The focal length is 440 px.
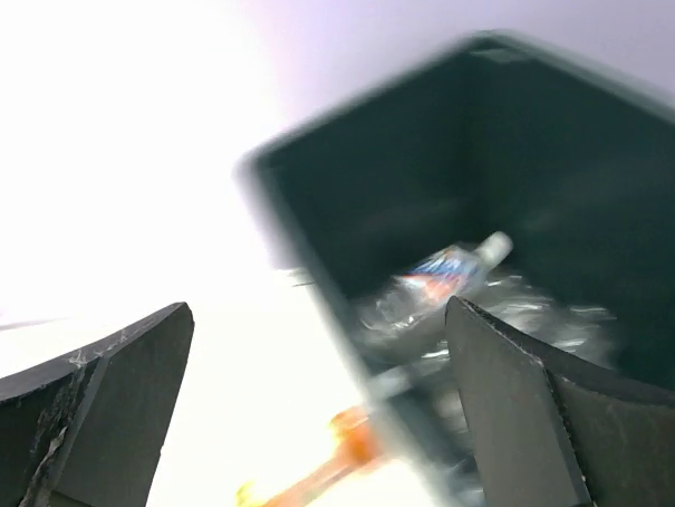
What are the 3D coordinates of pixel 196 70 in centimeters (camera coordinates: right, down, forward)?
(-14.6, -18.9, 45.3)

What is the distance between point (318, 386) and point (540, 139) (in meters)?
0.403

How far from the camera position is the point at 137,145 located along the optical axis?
52.5 cm

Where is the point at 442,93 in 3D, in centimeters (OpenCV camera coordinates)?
(9.6, -14.6, 40.2)

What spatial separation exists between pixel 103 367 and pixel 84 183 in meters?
0.567

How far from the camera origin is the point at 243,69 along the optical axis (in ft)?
1.487

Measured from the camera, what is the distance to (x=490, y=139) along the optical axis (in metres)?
0.443

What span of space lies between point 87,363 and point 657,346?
1.482 feet

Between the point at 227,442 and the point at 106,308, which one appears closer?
the point at 227,442

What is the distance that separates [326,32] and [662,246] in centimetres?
34.5

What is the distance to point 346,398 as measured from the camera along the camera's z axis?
57.5 centimetres

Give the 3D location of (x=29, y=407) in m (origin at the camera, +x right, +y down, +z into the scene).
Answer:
(-0.050, 0.025, 0.070)

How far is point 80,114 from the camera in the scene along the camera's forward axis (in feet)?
1.603

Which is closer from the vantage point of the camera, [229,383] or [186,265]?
[229,383]

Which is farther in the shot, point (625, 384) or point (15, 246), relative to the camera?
point (15, 246)

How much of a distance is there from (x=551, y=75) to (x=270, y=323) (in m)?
0.492

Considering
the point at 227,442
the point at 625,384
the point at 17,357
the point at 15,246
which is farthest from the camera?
the point at 17,357

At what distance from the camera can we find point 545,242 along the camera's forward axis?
45.8 centimetres

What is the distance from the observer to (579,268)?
431 millimetres

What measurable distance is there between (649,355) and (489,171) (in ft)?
0.757

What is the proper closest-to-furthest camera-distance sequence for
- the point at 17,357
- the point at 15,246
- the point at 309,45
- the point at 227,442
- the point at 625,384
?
the point at 625,384 → the point at 309,45 → the point at 227,442 → the point at 15,246 → the point at 17,357

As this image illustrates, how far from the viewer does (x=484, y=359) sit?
0.361 ft

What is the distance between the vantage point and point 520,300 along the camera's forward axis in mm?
516
